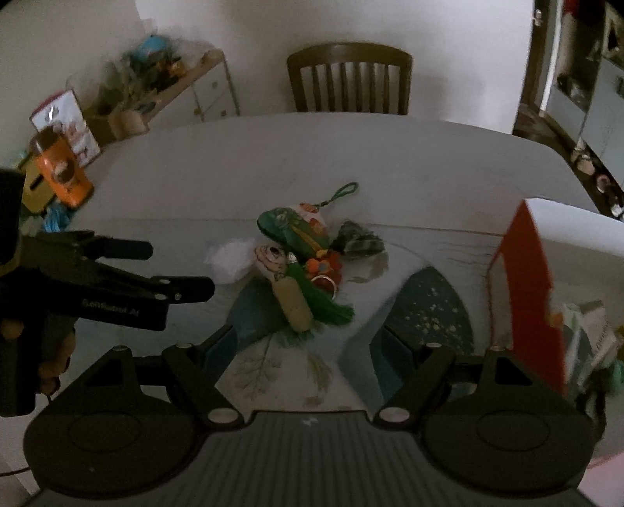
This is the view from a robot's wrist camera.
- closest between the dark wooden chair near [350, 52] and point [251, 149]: point [251, 149]
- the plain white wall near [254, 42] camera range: 88.4 cm
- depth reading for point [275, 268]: 26.5 cm
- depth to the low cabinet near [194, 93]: 80.1 cm
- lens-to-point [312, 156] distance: 43.0 cm
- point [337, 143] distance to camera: 44.1 cm
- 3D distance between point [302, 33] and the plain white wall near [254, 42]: 19.4 cm
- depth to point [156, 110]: 64.8 cm
